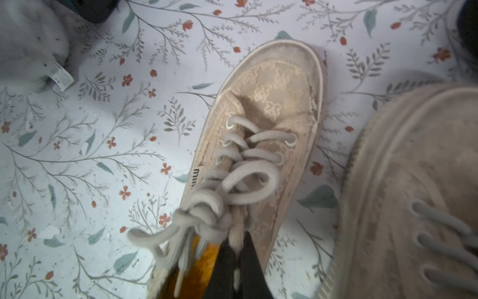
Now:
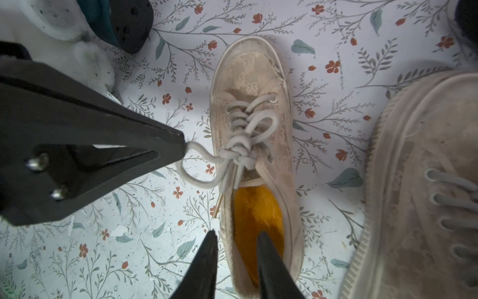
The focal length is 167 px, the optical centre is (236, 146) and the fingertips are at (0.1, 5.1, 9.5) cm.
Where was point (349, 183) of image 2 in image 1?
[321, 203]
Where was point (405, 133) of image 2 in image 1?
[391, 151]
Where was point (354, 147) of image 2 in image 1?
[332, 161]
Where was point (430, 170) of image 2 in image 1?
[416, 201]
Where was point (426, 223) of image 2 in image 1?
[405, 270]
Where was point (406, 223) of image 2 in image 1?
[381, 266]
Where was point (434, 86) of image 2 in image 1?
[429, 98]
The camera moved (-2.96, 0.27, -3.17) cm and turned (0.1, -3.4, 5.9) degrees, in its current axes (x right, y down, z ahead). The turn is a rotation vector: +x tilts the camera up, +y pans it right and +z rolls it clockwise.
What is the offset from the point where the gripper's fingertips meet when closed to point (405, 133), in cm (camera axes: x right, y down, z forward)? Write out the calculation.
In image 1: (391, 151)
Lens distortion: small
With the camera's turn undone = (391, 151) rotated by (-0.1, 3.4, -5.9) degrees = (410, 134)
Shift in x = 410 - 405 = 5 px, too small to triangulate
Depth ≈ 13.6 cm
Right of the camera = (x - centre x) × depth / focal length = (405 - 236) × 13.6 / 167 = 13.8 cm
Down from the camera = (y - centre y) × depth / focal length = (133 - 146) × 13.6 / 167 = -1.1 cm
Offset = (right, down, depth) - fingertips = (13.8, -1.1, 13.6) - (0.1, 5.1, 9.5) = (13.7, -6.2, 4.1) cm
Between the fingers? no
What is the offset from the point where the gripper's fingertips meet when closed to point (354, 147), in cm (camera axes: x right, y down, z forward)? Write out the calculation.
In image 1: (332, 161)
Lens distortion: small
With the camera's turn undone = (332, 161) rotated by (-0.1, 3.4, -5.9) degrees = (347, 151)
Shift in x = 347 - 354 = -7 px, too small to triangulate
Depth ≈ 18.3 cm
Right of the camera = (x - centre x) × depth / focal length = (354 - 236) × 18.3 / 167 = 12.9 cm
Down from the camera = (y - centre y) × depth / focal length = (147 - 146) × 18.3 / 167 = 0.1 cm
Offset = (right, down, depth) - fingertips = (12.9, 0.1, 18.3) - (0.1, 5.1, 9.5) = (12.8, -5.0, 8.8) cm
Between the fingers? no
